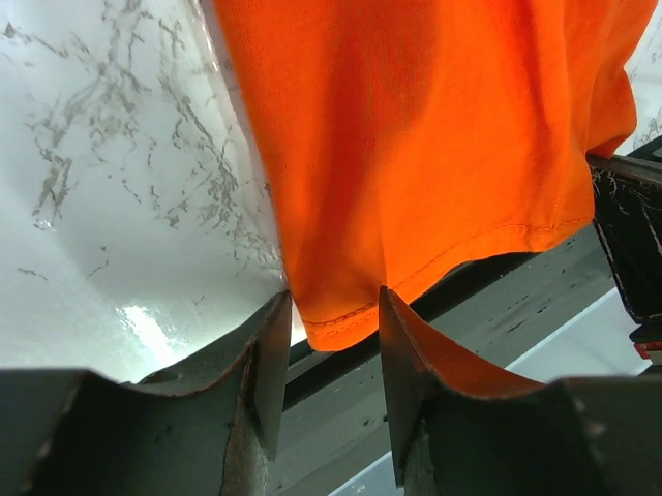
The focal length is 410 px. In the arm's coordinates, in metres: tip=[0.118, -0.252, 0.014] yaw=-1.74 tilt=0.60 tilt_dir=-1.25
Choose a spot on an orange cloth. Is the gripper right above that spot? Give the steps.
Orange cloth: at (426, 129)
Spot straight below the gripper: (332, 300)
Error right in the picture: about 0.037 m
Error up in the picture: about 0.056 m
Picture right, in the arm's axes = (cos(yaw), sin(yaw)) = (cos(-1.74), sin(-1.74)) = (-0.168, -0.986)
Picture up, in the arm's axes = (-sin(yaw), cos(yaw)) = (0.986, -0.168)
Move = error right * picture right + error up * picture up = 0.037 * (-0.168, -0.986) + 0.056 * (0.986, -0.168) = (0.049, -0.046) m
Target = tip + move = (0.118, -0.252) + (0.049, -0.046) = (0.167, -0.298) m
Length of the move = sqrt(0.049^2 + (-0.046)^2) = 0.067 m
Lined up (within 0.02 m)? 0.067 >= 0.02, so no
